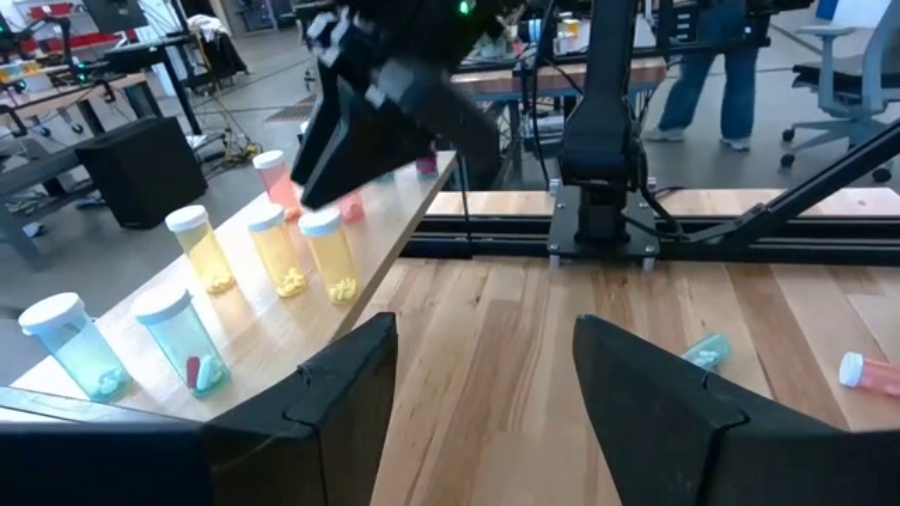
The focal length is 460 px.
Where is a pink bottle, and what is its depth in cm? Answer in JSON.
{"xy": [270, 166], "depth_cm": 39.1}
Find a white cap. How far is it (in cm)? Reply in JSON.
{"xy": [186, 218], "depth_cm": 30.8}
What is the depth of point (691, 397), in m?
0.07
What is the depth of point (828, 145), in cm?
236.8
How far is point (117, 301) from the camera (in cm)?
218.9
